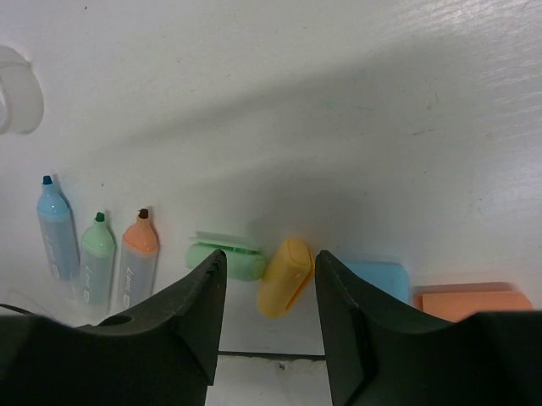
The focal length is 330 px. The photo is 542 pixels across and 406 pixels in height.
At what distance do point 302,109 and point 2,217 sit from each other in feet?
0.911

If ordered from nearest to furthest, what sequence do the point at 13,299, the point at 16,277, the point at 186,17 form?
the point at 186,17 < the point at 16,277 < the point at 13,299

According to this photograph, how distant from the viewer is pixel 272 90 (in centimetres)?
14.5

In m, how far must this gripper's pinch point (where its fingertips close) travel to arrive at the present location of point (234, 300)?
0.071

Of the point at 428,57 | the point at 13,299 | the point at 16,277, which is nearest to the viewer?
the point at 428,57

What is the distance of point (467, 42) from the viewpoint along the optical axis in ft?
0.370

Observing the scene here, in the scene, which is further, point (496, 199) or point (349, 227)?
point (349, 227)

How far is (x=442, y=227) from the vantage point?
0.457 ft

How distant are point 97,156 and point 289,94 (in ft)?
0.428

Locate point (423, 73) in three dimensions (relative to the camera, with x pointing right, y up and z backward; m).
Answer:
(0.054, 0.049, -0.121)

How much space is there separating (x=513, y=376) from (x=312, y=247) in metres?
0.136

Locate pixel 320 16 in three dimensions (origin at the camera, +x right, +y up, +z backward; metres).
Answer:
(0.017, 0.073, -0.127)

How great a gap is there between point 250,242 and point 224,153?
0.050m

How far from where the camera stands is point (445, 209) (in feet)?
0.446

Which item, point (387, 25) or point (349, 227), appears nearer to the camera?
point (387, 25)

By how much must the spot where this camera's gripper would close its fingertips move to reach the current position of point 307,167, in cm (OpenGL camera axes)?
(1.7, 4.1, -0.4)

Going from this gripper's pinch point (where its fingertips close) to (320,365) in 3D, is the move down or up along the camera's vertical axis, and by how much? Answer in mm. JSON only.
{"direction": "down", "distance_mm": 71}

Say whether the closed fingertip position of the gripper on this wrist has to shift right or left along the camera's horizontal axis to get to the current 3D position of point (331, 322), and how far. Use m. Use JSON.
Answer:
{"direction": "right", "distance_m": 0.020}

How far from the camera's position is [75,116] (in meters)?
0.197

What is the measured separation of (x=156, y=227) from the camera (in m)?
0.206

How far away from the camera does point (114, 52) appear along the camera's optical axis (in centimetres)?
17.0

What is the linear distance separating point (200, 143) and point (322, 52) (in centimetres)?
7.4

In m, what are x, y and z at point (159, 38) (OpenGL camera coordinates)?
(-0.055, 0.079, -0.157)

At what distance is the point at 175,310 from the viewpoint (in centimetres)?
8.0

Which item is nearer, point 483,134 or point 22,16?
point 483,134

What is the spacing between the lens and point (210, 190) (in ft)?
0.586

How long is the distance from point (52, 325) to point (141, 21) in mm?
162
